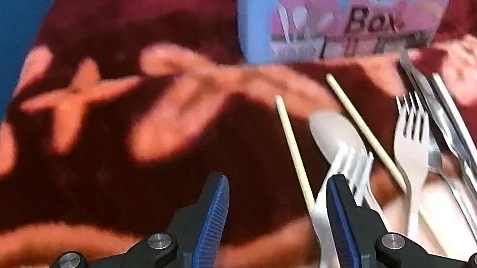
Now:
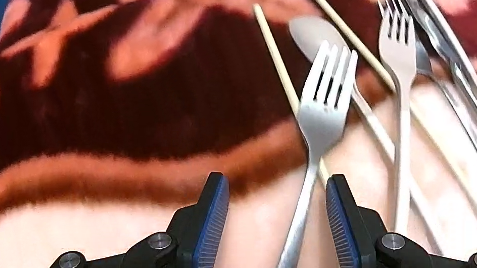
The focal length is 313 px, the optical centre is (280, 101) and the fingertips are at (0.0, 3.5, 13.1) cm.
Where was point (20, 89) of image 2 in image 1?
[40, 150]
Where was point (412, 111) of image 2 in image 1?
[420, 212]
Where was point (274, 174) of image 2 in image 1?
out of view
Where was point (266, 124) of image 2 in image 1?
[281, 221]
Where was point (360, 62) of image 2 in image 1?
[374, 163]
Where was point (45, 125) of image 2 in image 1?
[64, 193]
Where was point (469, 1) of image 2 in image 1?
out of view
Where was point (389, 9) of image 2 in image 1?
[406, 105]
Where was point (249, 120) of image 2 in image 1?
[265, 215]
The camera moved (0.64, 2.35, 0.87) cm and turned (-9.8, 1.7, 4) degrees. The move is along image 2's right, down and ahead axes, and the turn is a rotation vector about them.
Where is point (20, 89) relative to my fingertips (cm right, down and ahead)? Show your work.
Match in image 1: (40, 150)
Lens distortion: too large to triangulate
Depth by eye ≈ 15.0 cm
Right of the camera ≈ -16.8 cm
Down from the camera ≈ -0.8 cm
From the fingertips = (right, down, depth) − fingertips = (-16.8, -0.8, 15.0) − (0.0, 3.5, 13.1) = (-16.8, -4.3, 1.9) cm
Between the fingers? no
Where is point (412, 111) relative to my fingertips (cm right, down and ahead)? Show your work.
Match in image 1: (420, 212)
Lens distortion: too large to triangulate
Depth by eye ≈ 15.8 cm
Right of the camera ≈ 7.1 cm
Down from the camera ≈ 0.6 cm
From the fingertips = (right, down, depth) − fingertips = (7.1, 0.6, 15.8) − (0.0, 3.5, 13.1) = (7.1, -2.9, 2.7) cm
Between the fingers? no
